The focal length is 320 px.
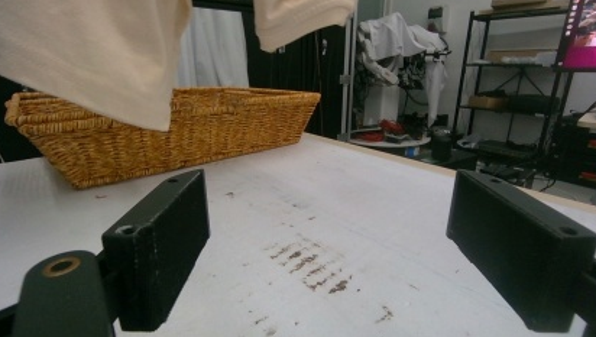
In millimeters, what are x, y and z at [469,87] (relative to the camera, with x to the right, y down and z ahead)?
(1544, -730, 2814)

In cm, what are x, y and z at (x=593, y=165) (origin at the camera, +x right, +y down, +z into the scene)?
(191.0, -1.9, 201.2)

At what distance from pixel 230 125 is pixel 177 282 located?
37.7 centimetres

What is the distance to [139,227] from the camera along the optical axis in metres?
0.07

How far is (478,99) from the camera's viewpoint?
258.4 centimetres

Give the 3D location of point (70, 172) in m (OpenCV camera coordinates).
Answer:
(-0.242, 0.005, 0.333)

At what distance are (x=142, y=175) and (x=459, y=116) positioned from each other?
3.09 meters

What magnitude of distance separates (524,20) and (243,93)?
9.012ft

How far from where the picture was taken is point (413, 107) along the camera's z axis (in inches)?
120.90

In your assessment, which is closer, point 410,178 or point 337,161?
point 410,178

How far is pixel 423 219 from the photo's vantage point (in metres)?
0.28

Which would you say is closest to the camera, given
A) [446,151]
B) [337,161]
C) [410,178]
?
[410,178]

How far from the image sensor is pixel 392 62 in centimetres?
264.3

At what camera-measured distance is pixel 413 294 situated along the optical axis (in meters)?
0.19

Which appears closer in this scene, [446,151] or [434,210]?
[434,210]

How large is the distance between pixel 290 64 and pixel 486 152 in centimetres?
180.4

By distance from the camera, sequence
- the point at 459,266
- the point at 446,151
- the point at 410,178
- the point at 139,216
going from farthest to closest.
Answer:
the point at 446,151, the point at 410,178, the point at 459,266, the point at 139,216

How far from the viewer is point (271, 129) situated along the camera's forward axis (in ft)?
1.62

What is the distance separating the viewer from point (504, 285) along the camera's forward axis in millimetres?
76

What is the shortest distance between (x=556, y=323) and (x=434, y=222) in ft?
0.73

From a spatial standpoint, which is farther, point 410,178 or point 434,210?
point 410,178

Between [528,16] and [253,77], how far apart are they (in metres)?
2.02

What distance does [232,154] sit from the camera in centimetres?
46.7
